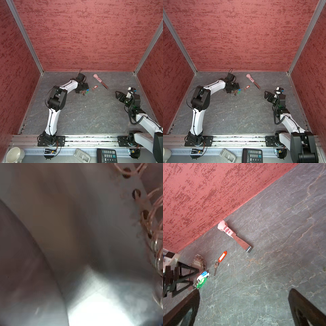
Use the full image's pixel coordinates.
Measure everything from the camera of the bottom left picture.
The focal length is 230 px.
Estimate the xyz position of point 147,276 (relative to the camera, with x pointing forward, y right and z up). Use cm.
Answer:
(11.1, 3.3, -1.5)

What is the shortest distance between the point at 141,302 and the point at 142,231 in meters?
0.034

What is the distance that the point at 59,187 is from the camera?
0.096m

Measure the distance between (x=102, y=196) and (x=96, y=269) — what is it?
0.031 m

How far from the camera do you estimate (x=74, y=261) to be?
4.08 inches

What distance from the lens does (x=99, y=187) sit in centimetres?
9.8

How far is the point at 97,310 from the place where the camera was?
0.361 ft

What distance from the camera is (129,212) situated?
0.102m

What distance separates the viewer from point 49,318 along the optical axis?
0.107m

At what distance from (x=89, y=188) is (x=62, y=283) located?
40 millimetres

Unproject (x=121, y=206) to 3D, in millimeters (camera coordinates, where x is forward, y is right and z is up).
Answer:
(101, 19, 16)

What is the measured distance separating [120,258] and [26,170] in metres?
0.053

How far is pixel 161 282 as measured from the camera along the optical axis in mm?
112

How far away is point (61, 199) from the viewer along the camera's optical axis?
0.319 ft

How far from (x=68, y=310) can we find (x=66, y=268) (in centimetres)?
1.8

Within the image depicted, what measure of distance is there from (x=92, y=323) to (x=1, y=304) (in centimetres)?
4.0

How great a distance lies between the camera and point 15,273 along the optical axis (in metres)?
0.101

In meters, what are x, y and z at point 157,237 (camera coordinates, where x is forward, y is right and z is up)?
(0.104, 0.037, 0.003)
